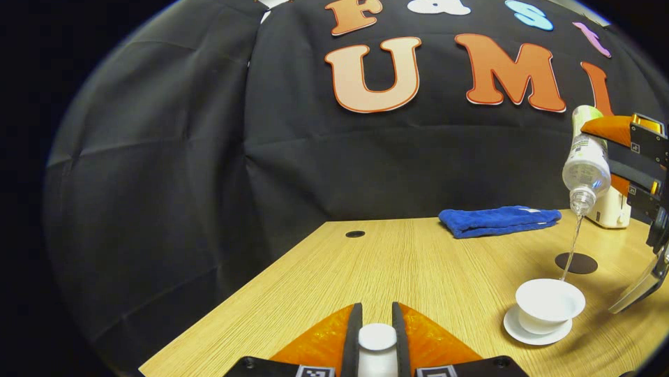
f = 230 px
### Tell me the distance between the camera and the teacup at (548,301).
approximately 0.117 meters

### What's the camera depth reading for pixel (277,169)?
approximately 0.734 meters

### What's the as-the-crow-flies distance from the teacup at (548,301) to pixel (435,218)?
approximately 0.554 meters

### I'm trying to tell which is farther from the camera, pixel (282,119) or pixel (450,304).
pixel (282,119)

### Where along the depth axis is pixel (559,284), counting from the camera?
approximately 0.131 meters

### I need to know: is pixel (414,126) over 2 meters from the camera? True or false?
false

### Compute the depth of pixel (566,188) in camera coordinates.
approximately 0.448 meters

### Report the depth value at pixel (435,218).
approximately 0.659 meters

